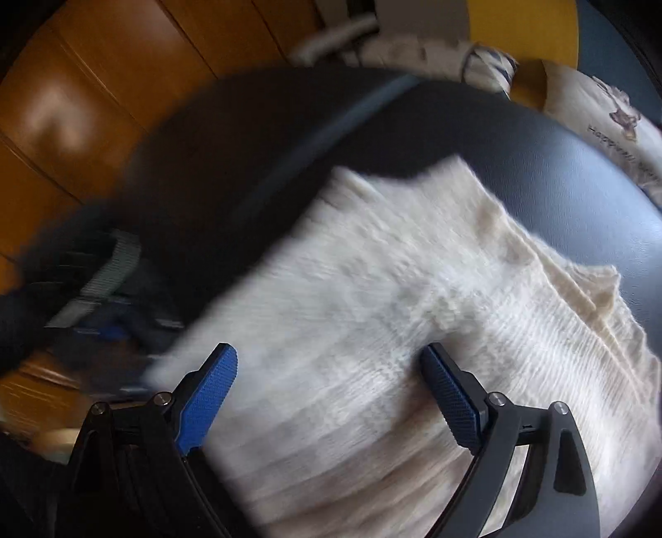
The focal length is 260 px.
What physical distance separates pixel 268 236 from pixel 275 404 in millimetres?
120

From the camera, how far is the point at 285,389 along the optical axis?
11.8cm

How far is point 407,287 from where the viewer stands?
0.412 feet

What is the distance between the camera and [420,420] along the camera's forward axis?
99 mm

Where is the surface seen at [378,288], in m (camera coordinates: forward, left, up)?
(0.130, -0.027, -0.006)

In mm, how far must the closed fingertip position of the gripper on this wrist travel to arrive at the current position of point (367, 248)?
58

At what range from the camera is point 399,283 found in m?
0.128

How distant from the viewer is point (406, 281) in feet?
0.416

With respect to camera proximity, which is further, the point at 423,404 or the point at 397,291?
the point at 397,291

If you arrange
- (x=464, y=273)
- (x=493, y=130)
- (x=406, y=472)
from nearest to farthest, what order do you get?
(x=406, y=472) < (x=464, y=273) < (x=493, y=130)

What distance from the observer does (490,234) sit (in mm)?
126

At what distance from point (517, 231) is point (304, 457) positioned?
17.2cm

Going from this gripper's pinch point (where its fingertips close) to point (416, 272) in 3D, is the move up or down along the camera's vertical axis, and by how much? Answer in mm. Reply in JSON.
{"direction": "up", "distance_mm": 39}

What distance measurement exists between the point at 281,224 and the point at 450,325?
5.40 inches

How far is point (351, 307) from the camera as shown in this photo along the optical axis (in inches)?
5.13

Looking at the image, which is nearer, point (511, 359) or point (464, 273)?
point (511, 359)

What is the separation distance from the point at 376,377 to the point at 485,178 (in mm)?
157

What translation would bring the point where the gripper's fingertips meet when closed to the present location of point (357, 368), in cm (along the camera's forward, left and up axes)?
(-1.4, -1.4, -0.7)

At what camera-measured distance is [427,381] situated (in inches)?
4.08

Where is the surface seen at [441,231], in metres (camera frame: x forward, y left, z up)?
(0.135, -0.066, 0.026)

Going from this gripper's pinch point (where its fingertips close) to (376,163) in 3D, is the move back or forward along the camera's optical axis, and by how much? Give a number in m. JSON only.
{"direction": "forward", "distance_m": 0.059}

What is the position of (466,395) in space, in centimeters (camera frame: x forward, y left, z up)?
(7.2, -4.9, -4.1)

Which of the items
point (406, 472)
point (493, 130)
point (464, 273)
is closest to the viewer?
point (406, 472)

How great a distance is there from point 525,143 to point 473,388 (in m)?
0.214

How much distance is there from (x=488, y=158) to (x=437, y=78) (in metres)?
0.167

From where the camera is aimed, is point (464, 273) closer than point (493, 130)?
Yes

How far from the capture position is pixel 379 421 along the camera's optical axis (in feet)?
0.339
